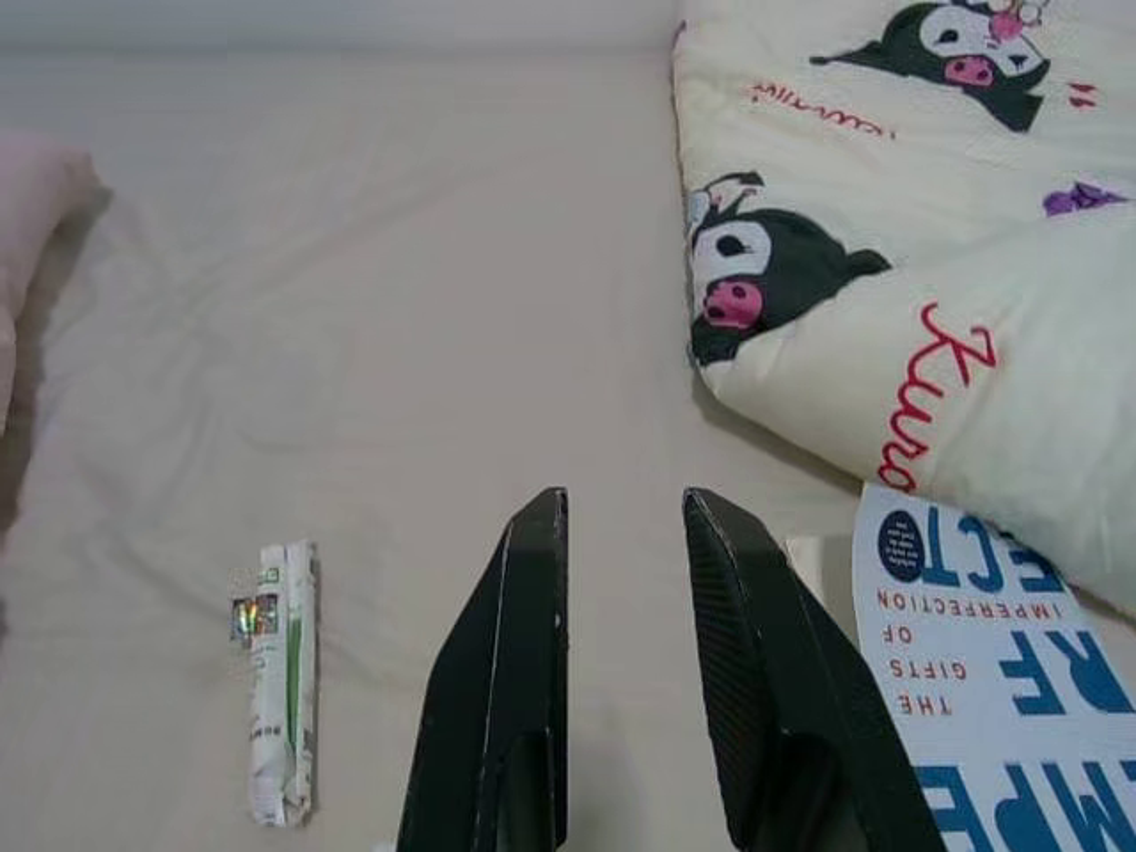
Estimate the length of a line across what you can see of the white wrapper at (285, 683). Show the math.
Actual size ≈ 2.9 cm
Endpoints: (255, 683), (315, 684)
Apparent size = √((315 − 255)² + (684 − 683)²) = 60 px
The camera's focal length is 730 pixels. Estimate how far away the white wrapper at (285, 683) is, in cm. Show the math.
Depth = focal length × actual size ÷ apparent size = 730 × 2.9 ÷ 60 = 35.3 cm
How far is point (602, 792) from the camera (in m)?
0.34
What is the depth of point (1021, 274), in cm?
40.1
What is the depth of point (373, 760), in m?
0.35
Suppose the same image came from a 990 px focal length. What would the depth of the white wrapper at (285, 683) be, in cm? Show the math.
Depth = focal length × actual size ÷ apparent size = 990 × 2.9 ÷ 60 = 47.9 cm
